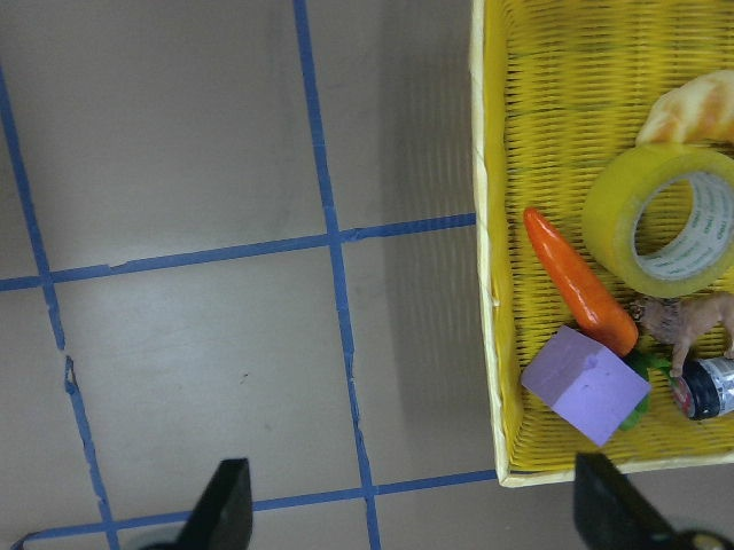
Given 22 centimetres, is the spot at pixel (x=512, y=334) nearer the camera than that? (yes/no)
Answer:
no
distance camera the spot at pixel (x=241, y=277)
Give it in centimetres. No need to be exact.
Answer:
Its depth is about 45 centimetres.
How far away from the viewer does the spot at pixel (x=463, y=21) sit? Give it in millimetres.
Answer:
It's 410 millimetres away.
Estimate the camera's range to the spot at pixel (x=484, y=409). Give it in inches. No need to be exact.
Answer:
Roughly 19 inches from the viewpoint.
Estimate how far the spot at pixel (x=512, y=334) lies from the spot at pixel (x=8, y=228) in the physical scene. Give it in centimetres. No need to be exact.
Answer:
Straight line: 42 centimetres.
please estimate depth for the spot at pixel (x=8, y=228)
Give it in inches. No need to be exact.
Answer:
Roughly 17 inches from the viewpoint.
